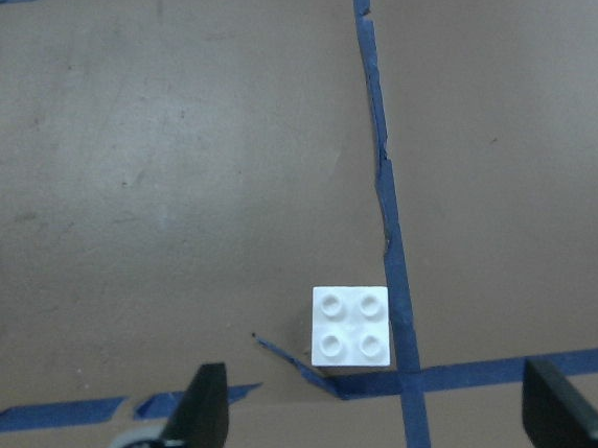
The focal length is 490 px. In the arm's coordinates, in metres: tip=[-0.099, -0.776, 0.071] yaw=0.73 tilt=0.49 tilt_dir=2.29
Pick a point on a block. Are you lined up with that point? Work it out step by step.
Block: pixel (349, 321)
Going straight down, the gripper lands at: (364, 378)
Error right in the image ≈ -0.007 m
Error up in the image ≈ 0.021 m
Image right, in the arm's axes = (cos(yaw), sin(yaw)) = (cos(0.73), sin(0.73)) = (0.745, 0.667)
Image up, in the arm's axes = (-sin(yaw), cos(yaw)) = (-0.667, 0.745)
Move = error right * image right + error up * image up = -0.007 * (0.745, 0.667) + 0.021 * (-0.667, 0.745) = (-0.019, 0.011) m
New position = tip + move = (-0.099, -0.776) + (-0.019, 0.011) = (-0.118, -0.765) m
Length of the move = sqrt((-0.019)^2 + 0.011^2) = 0.022 m
Lined up (within 0.02 m)? 0.022 >= 0.02, so no
